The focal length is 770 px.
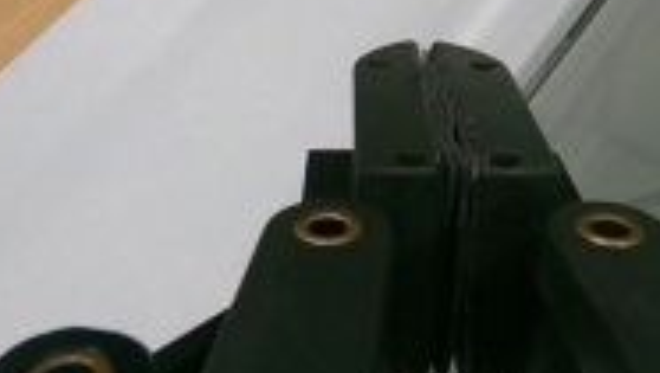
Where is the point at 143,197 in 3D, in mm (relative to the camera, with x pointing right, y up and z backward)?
(-60, -3, -256)

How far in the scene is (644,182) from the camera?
217mm

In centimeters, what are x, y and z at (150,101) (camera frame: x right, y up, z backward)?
(-6.3, 3.1, -27.5)

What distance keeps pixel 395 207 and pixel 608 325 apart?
0.03 meters

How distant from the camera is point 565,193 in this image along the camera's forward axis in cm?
8.5

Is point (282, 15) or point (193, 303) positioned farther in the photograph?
point (282, 15)

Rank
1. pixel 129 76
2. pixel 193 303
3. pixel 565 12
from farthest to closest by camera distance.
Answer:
pixel 129 76 → pixel 565 12 → pixel 193 303

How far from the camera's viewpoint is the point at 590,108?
23.2 cm

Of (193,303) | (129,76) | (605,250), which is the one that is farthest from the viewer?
(129,76)

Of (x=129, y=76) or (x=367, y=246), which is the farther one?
(x=129, y=76)

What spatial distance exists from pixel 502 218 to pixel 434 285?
0.037ft

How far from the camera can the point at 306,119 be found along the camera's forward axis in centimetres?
25.8

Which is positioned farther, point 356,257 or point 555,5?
point 555,5

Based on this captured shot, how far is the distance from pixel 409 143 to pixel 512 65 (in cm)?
17.1

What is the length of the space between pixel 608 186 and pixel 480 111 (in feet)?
0.44

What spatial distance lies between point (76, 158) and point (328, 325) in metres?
0.22

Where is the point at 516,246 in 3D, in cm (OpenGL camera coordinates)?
(2.1, -0.7, -8.6)

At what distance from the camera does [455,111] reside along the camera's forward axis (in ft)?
0.33

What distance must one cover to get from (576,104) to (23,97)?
0.20 m

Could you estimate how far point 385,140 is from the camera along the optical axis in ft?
0.30

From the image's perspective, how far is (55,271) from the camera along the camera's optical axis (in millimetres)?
249

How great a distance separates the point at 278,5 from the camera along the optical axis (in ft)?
0.94

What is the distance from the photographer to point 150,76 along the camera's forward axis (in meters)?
0.28
